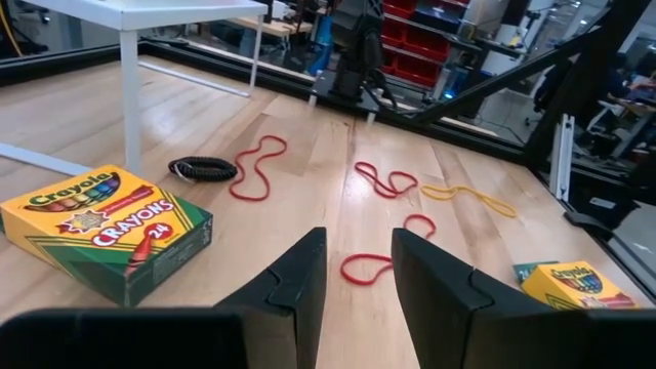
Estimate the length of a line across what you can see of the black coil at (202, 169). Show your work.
Real size: about 5.9 cm
Endpoints: (169, 169), (236, 169)
Apparent size = 236 - 169 = 67 px
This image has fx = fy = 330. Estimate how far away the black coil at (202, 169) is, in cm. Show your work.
Distance from the camera = focal length * real size / apparent size = 330 * 5.9 / 67 = 29.1 cm
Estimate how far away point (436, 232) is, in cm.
34.0
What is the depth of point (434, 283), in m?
0.072
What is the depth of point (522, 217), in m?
0.424
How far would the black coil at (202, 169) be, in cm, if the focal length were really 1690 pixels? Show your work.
Distance from the camera = focal length * real size / apparent size = 1690 * 5.9 / 67 = 148.8 cm
